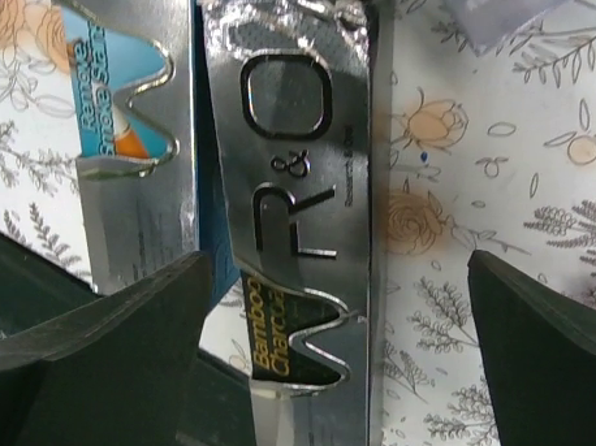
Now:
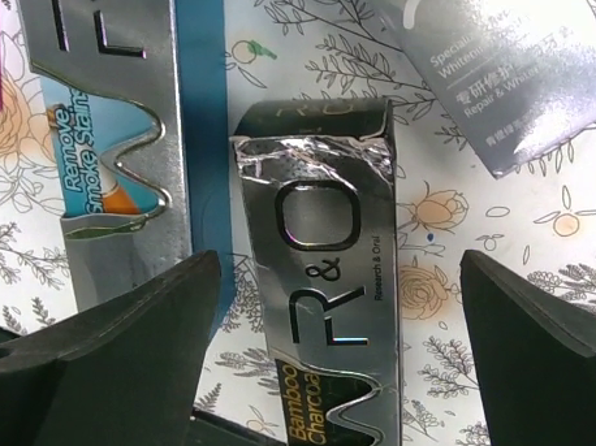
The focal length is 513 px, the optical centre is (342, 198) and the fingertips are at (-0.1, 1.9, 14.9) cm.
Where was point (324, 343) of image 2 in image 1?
[288, 254]
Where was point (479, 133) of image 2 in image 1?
out of view
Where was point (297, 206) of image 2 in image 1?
[264, 83]
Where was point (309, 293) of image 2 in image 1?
[274, 191]
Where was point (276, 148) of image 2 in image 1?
[244, 12]
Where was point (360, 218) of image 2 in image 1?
[332, 102]
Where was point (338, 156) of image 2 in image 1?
[311, 24]
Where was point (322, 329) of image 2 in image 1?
[286, 236]
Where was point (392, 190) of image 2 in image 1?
[367, 71]
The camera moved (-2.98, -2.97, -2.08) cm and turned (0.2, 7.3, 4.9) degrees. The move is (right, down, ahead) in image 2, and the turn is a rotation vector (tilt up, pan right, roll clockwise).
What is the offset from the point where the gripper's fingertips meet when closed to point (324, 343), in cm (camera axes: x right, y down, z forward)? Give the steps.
In image 1: (288, 254)
Lens distortion: small
Without the rotation = (288, 254) rotated by (-0.2, -7.3, -4.9) degrees = (226, 264)
Parallax in x = 226 − 324 = -98 px
Pixels from centre = 226 − 342 = -116 px
Depth = (focal length × move right − pixels from centre × move ahead) ÷ parallax = (513 × (-2.98) − (-116) × (-2.08)) ÷ (-98) = (-1528.74 − 241.28) ÷ (-98) = -1770.02 ÷ (-98) = 18.1 cm
Right of the camera = (x − centre x) × depth ÷ focal length = (324 − 342) × 18.1 ÷ 513 = -0.6 cm
Down from the camera = (y − centre y) × depth ÷ focal length = (343 − 198) × 18.1 ÷ 513 = 5.1 cm
Offset = (right, down, depth) − fingertips = (-0.6, 5.1, 18.1) − (-0.1, 1.9, 14.9) = (-0.5, 3.2, 3.2) cm
Between the fingers? no
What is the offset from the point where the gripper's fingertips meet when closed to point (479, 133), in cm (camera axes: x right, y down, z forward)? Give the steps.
In image 1: out of view, so can't triangulate
Depth ≈ 13.9 cm
Right of the camera = (x − centre x) × depth ÷ focal length = (479 − 342) × 13.9 ÷ 513 = 3.7 cm
Down from the camera = (y − centre y) × depth ÷ focal length = (133 − 198) × 13.9 ÷ 513 = -1.8 cm
Offset = (right, down, depth) − fingertips = (3.7, -1.8, 13.9) − (-0.1, 1.9, 14.9) = (3.8, -3.7, -1.0) cm
Between the fingers? no
